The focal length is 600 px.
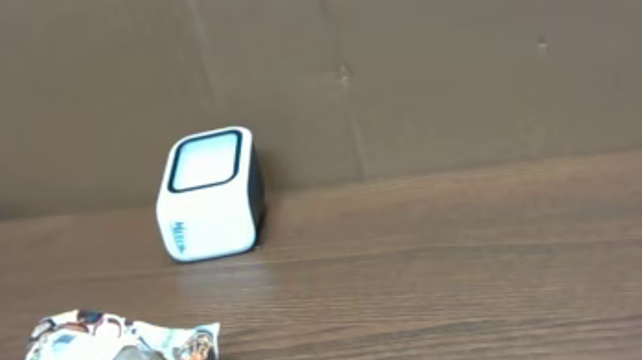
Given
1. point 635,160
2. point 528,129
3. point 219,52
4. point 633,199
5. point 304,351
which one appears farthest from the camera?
point 219,52

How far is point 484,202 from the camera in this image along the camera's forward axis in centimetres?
54.6

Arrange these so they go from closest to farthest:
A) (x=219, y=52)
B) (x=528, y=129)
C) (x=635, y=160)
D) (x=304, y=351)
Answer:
1. (x=304, y=351)
2. (x=635, y=160)
3. (x=528, y=129)
4. (x=219, y=52)

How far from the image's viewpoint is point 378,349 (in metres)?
0.391

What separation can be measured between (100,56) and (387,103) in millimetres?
331

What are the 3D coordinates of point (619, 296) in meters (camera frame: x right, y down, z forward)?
(0.195, 0.077, 0.384)

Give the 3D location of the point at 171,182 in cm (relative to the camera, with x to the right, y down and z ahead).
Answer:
(-14.4, 0.3, 58.2)

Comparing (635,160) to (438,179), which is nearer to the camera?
(635,160)

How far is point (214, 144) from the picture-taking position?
611mm

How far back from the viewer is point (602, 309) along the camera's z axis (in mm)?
376

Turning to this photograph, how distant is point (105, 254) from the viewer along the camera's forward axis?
0.637m

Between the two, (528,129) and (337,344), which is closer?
(337,344)

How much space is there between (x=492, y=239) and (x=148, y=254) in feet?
1.125

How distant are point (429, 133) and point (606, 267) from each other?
0.248 metres

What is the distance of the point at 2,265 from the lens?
67.7cm

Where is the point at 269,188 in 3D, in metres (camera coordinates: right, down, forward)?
(-0.060, 0.010, 0.696)

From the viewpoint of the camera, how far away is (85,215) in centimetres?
76.0

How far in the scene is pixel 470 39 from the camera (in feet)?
1.880

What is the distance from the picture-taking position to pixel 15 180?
0.803 m

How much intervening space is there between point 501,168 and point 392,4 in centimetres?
19.6

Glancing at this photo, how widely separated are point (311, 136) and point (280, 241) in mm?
139

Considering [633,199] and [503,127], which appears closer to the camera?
[633,199]

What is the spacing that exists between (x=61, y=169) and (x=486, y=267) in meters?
0.568
